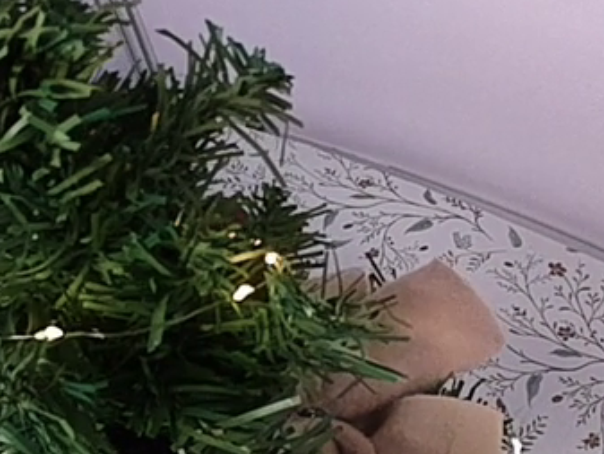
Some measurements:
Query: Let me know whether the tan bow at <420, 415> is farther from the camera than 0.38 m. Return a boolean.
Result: False
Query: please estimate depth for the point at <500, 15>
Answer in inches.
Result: 20.2
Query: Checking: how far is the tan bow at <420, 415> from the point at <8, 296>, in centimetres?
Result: 11.5
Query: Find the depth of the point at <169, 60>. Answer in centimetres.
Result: 88.3
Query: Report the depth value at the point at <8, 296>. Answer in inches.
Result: 4.8
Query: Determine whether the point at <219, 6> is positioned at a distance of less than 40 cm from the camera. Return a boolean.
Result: False
